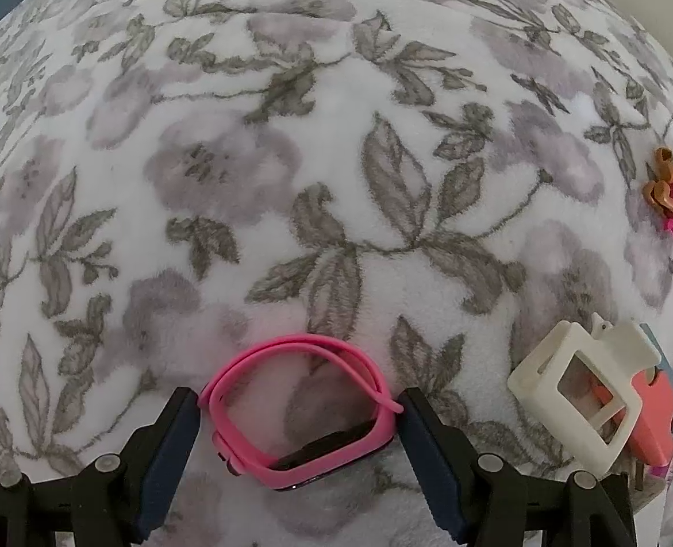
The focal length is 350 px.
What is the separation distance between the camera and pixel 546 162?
0.479 feet

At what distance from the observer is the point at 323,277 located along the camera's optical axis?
13.2 cm

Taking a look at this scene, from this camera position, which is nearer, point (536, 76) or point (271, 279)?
point (271, 279)

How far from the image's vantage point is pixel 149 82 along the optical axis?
16.1cm

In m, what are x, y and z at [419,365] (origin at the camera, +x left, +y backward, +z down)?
(-0.031, -0.125, 0.033)

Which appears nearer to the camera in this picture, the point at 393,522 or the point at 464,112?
the point at 393,522

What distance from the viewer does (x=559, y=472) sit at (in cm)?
11.2

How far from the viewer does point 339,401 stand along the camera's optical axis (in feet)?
0.399

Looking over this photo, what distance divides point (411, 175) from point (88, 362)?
16.2cm

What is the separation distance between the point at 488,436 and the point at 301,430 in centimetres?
7.3

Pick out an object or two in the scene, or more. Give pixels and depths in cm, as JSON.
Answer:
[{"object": "pink smartwatch", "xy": [297, 413], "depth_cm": 12.0}]

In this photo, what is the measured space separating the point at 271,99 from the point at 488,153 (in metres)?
0.104

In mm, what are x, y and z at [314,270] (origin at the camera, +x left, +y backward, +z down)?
(8, -133, -1)

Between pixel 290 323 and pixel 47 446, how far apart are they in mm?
138

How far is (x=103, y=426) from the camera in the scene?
117 millimetres

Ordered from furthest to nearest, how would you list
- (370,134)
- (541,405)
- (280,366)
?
1. (370,134)
2. (280,366)
3. (541,405)

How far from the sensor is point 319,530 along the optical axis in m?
0.109

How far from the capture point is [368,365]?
0.384 ft
